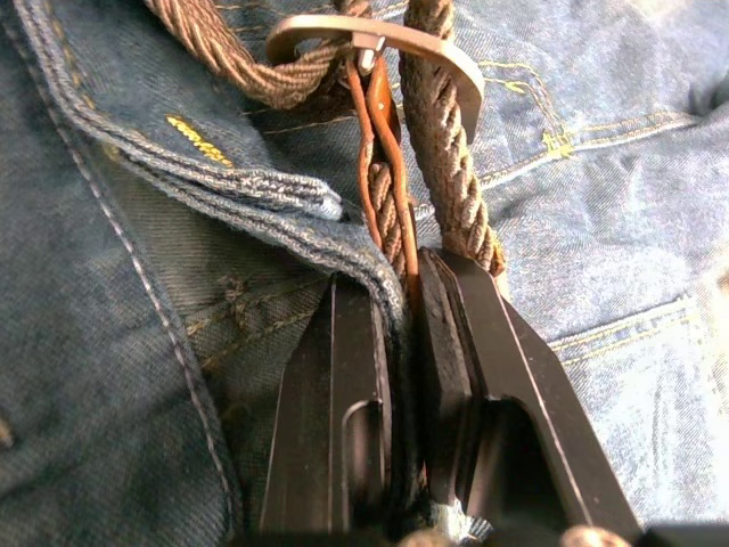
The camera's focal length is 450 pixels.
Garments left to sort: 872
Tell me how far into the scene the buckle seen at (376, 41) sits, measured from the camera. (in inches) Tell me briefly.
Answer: 3.2 in, roughly.
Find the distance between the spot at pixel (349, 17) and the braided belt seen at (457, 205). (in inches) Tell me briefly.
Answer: Estimated: 1.6 in.
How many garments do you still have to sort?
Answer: 872 garments
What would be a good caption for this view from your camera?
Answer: A dark gripper pinching denim beside a brown braided belt.
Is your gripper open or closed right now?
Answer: It looks closed, or nearly so, with denim pinched between its dark jaws.
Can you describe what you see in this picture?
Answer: Two dark gripper jaws reach in over blue denim clothing with visible stitching, next to a brown braided cord or belt with a metal buckle-like piece.
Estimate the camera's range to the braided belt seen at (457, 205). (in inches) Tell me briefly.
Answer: About 3.7 in from the camera.
